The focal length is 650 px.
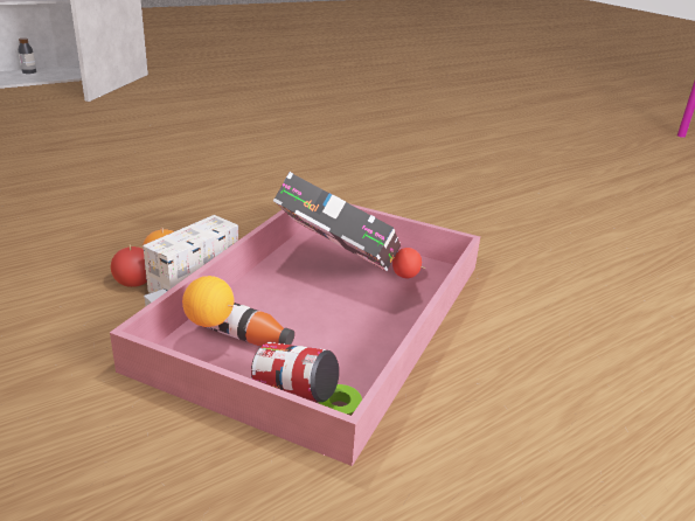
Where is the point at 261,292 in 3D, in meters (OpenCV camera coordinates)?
(-0.161, 0.060, 1.215)

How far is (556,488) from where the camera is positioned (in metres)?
0.848

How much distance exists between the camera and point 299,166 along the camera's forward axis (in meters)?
1.777

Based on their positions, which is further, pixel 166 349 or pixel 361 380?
pixel 361 380

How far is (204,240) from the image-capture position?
118.2 centimetres

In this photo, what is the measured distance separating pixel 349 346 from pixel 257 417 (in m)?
0.234

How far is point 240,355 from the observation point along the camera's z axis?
105.0 centimetres

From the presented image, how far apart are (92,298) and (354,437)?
594mm

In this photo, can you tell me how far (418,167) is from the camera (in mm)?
1821

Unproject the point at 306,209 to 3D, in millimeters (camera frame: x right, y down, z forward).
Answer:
(-71, -89, 1137)

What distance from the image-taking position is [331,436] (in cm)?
85.7

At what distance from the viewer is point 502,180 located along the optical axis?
1.775 metres

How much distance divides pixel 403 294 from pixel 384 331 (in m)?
0.127

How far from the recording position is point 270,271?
50.47 inches

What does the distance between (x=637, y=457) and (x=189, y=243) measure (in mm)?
799

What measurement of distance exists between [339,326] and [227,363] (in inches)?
8.24

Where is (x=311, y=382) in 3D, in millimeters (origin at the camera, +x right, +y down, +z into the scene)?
(-50, 167, 890)

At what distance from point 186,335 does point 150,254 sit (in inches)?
6.64

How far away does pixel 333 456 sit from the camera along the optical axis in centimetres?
87.2
